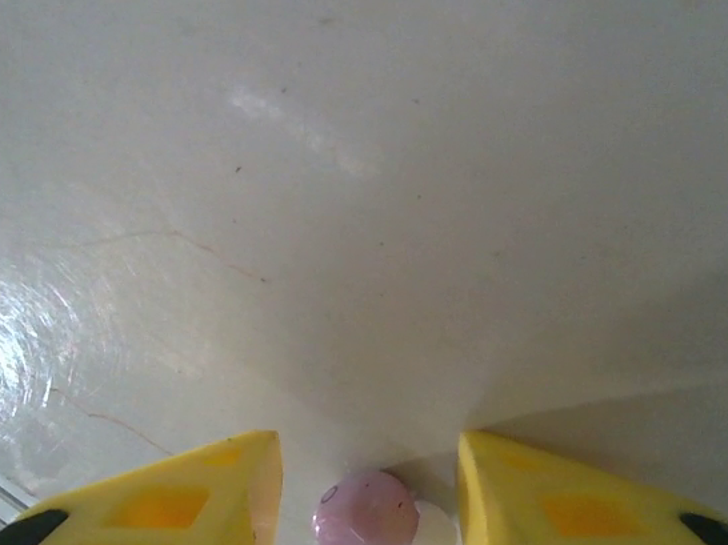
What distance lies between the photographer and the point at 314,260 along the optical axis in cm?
8.3

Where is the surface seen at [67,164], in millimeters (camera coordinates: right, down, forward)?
(-54, -20, 94)

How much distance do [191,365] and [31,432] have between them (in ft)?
0.284

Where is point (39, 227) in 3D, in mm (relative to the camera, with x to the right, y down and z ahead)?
(-67, -9, 107)

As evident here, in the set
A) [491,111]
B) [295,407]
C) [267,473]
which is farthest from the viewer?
[295,407]

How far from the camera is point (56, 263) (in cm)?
11.0

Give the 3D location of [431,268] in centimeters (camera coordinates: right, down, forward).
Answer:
(1.0, -0.1, 7.6)

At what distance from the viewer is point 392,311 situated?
8.2 centimetres

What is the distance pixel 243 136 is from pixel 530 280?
0.046 m

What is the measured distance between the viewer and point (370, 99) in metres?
0.067

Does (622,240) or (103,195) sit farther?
(103,195)

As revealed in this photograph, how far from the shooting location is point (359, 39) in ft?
0.210

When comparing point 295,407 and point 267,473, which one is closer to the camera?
point 267,473

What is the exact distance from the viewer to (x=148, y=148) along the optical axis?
85mm

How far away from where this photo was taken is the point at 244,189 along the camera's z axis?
0.082 meters

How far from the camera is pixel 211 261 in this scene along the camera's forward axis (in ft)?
0.303

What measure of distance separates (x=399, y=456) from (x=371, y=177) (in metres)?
0.054

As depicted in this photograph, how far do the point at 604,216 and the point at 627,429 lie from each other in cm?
3.4

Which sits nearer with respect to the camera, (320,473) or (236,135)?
(236,135)

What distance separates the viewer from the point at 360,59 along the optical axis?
0.065 m

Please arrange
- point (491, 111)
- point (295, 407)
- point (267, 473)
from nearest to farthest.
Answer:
point (491, 111), point (267, 473), point (295, 407)

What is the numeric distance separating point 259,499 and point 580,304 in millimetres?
53

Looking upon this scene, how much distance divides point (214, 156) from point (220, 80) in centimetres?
1.2
